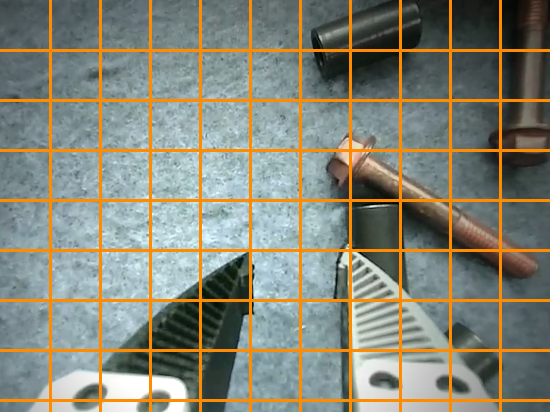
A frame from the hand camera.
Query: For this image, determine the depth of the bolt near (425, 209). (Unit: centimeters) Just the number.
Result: 12.6
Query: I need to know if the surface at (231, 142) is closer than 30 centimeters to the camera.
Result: yep
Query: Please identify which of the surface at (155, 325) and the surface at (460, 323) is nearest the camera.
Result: surface at (155, 325)
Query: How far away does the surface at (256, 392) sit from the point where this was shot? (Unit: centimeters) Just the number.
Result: 13.4
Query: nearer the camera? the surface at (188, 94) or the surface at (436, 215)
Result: surface at (436, 215)
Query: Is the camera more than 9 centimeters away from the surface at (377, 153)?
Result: yep
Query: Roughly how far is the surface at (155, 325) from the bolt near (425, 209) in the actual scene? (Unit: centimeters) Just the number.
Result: 8.9
